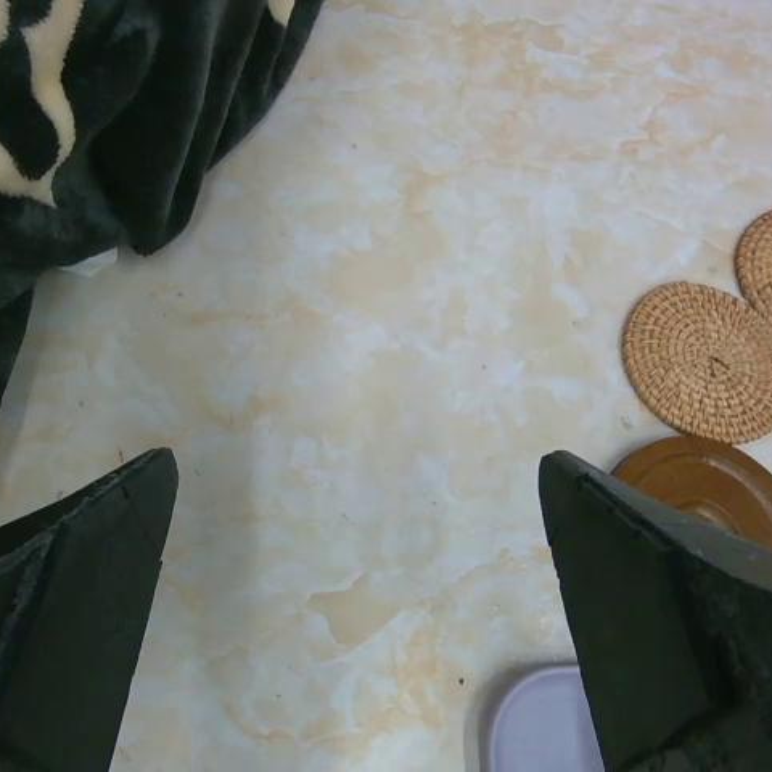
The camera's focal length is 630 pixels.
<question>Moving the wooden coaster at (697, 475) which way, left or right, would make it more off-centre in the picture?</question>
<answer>Right</answer>
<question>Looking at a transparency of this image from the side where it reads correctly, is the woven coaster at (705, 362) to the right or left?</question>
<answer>Right</answer>
